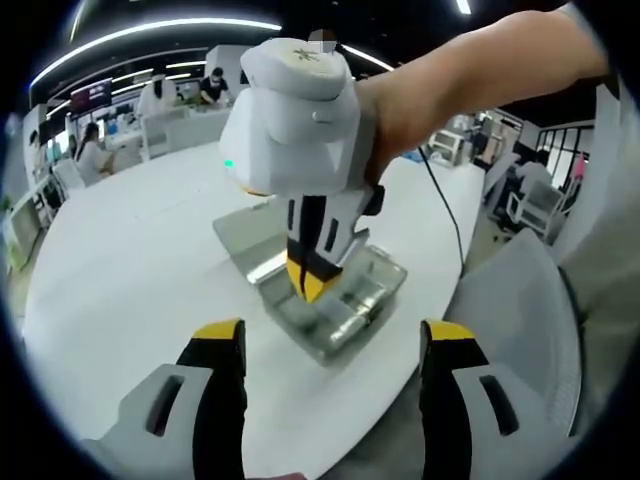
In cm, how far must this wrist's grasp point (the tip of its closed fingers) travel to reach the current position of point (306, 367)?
12.7

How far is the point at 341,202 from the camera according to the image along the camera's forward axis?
5.35 inches

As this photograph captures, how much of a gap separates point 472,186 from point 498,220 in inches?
80.62

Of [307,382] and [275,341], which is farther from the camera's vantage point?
[275,341]

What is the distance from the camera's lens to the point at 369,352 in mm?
223

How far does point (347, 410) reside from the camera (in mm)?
162

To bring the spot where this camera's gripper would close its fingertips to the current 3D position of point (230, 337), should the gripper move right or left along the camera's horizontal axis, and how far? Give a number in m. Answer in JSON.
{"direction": "left", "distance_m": 0.041}

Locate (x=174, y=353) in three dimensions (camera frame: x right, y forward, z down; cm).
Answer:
(-18.6, 17.4, 14.6)

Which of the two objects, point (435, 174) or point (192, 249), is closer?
point (192, 249)

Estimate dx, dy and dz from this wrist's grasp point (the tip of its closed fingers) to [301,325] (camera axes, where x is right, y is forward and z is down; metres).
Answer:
(-0.031, 0.119, 0.064)

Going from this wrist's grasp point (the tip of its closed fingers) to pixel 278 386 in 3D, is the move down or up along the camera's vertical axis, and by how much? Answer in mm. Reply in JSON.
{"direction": "down", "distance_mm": 112}

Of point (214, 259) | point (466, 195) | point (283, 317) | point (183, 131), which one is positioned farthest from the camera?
point (183, 131)

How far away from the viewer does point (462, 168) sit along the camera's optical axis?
3.753 ft

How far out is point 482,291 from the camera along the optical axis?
0.863ft

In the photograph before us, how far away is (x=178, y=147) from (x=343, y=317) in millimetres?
1119

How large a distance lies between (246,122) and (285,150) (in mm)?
22

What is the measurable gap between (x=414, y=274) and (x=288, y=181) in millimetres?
313

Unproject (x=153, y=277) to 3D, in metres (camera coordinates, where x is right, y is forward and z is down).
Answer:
(-0.286, 0.254, 0.073)

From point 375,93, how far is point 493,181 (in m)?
1.225

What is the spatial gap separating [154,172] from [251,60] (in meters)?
0.871

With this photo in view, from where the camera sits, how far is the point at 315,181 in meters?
0.096

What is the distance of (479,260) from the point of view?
5.147 feet

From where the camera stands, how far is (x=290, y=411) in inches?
6.10

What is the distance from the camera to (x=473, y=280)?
30.1 centimetres

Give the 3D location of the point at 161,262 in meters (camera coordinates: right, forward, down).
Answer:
(-0.289, 0.281, 0.052)

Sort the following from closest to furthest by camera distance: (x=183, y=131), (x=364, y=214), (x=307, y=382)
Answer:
(x=364, y=214)
(x=307, y=382)
(x=183, y=131)

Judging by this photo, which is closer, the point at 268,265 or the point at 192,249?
the point at 268,265
